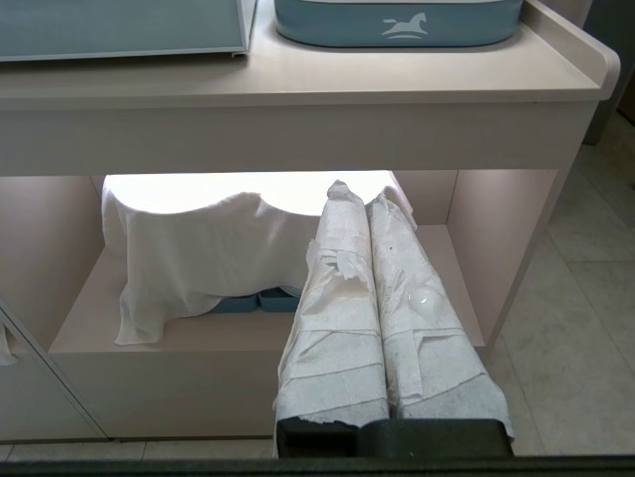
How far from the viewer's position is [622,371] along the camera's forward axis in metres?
1.196

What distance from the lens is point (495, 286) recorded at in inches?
29.39

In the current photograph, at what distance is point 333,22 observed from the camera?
543 millimetres

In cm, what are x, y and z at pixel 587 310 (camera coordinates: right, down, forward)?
(86.2, 22.9, 133.9)

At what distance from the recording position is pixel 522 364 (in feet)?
3.977

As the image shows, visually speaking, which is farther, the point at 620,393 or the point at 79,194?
the point at 620,393

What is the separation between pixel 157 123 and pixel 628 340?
4.714 feet

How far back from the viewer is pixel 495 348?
4.087 feet

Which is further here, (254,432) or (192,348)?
(254,432)

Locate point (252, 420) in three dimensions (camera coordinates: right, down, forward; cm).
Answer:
(-15.2, 42.6, 101.1)

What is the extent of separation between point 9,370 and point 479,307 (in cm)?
93.0

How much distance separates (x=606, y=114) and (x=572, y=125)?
1.965 m

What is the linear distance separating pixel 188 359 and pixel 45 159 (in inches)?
17.92

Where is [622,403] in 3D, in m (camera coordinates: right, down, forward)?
(0.831, 0.448, 1.134)

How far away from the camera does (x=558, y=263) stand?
4.844 ft

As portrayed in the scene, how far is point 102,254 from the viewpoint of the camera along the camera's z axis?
1.006m

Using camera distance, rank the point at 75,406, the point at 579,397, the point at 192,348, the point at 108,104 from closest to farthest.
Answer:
the point at 108,104, the point at 192,348, the point at 75,406, the point at 579,397

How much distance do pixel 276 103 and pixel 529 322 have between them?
1.162 metres

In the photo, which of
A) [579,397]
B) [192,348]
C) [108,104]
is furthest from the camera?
[579,397]

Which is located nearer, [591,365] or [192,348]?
[192,348]

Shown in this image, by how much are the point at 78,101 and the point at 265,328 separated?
1.702ft

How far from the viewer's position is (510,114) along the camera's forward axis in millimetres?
487

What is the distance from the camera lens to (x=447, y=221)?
106.4 cm
